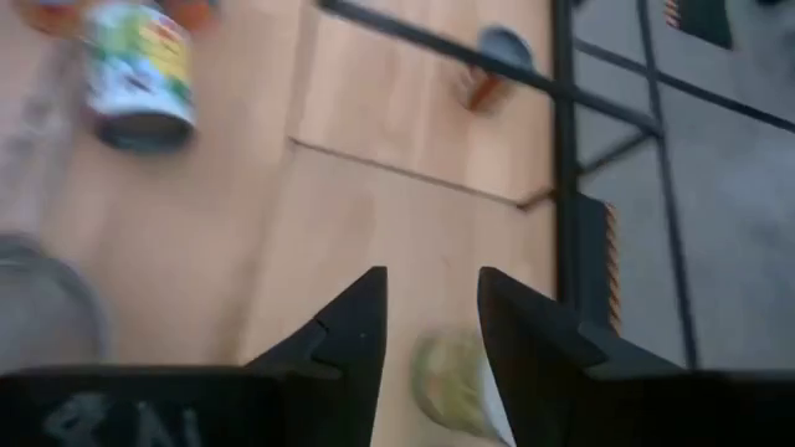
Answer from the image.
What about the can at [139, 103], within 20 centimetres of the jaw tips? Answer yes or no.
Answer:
No.
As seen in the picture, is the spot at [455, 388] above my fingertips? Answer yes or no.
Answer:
No.
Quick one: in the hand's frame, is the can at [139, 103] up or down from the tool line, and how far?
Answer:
Up: 3.7 centimetres.
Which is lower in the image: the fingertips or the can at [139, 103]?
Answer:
The fingertips.
